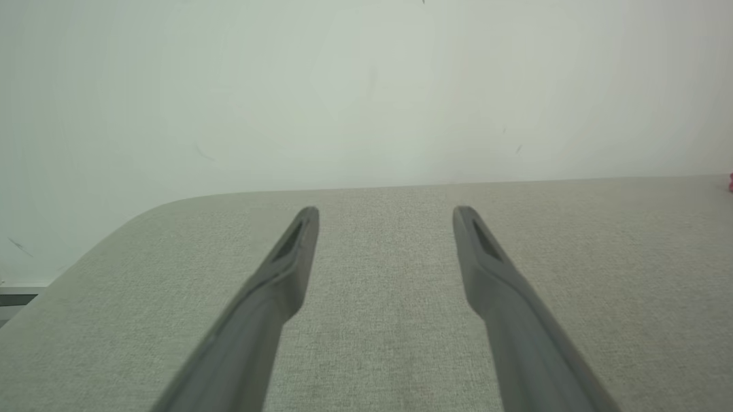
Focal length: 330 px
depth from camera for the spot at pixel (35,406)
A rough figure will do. 0.21m.
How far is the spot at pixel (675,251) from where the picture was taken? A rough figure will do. 0.28m.
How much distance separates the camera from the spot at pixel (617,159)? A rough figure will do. 0.61m.
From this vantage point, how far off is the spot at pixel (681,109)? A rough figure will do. 0.56m.
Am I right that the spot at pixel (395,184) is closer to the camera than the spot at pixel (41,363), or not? No.
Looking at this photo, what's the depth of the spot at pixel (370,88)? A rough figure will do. 0.56m.
